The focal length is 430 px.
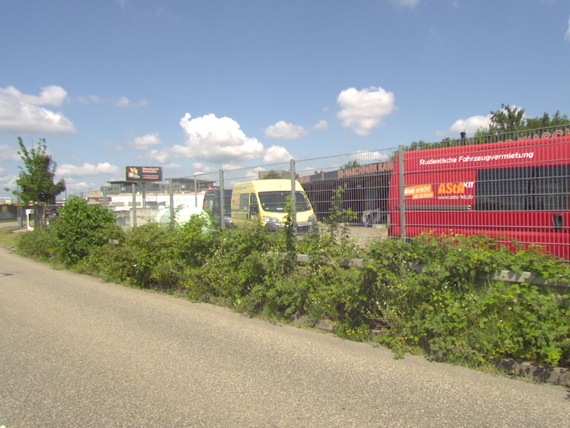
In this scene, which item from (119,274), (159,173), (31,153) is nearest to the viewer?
(119,274)

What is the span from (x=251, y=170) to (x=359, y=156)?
9.62ft

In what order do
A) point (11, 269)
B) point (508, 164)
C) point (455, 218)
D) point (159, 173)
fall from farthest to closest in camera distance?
1. point (159, 173)
2. point (11, 269)
3. point (455, 218)
4. point (508, 164)

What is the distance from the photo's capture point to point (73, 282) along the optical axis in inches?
417

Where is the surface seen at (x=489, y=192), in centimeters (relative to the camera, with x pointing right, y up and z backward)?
(278, 29, -566)

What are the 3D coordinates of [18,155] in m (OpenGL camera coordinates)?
(-16.60, 3.58, -28.24)

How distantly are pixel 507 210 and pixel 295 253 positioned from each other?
11.3 ft

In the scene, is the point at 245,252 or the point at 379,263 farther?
the point at 245,252

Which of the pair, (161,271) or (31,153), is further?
(31,153)

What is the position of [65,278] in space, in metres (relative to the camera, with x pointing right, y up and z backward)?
(-5.50, -1.56, -11.30)

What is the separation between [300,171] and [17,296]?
585cm

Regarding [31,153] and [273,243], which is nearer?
[273,243]

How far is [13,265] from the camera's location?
1493 centimetres

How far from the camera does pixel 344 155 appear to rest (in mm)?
7628

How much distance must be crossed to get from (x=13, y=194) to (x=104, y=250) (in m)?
21.3

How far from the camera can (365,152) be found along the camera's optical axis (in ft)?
23.7

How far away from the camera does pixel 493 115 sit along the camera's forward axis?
59.9 meters

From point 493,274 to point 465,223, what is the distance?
2706mm

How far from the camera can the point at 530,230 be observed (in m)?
6.31

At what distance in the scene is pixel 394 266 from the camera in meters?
5.15

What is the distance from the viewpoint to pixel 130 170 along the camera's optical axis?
3758 cm

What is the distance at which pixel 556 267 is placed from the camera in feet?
13.6

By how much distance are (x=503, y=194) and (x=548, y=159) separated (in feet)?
2.25
